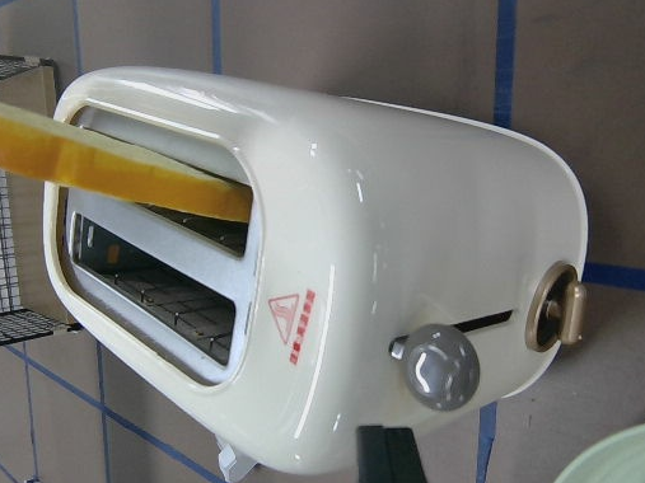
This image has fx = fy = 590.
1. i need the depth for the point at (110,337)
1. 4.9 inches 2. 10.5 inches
2
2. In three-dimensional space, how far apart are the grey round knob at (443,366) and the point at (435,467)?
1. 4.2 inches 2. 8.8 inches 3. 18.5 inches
2
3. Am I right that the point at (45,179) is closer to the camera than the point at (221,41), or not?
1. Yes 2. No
1
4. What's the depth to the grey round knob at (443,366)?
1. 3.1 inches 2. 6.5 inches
2
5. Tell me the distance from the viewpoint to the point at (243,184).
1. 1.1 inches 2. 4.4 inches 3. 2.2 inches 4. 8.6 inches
4
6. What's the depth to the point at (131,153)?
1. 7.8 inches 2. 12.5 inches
1
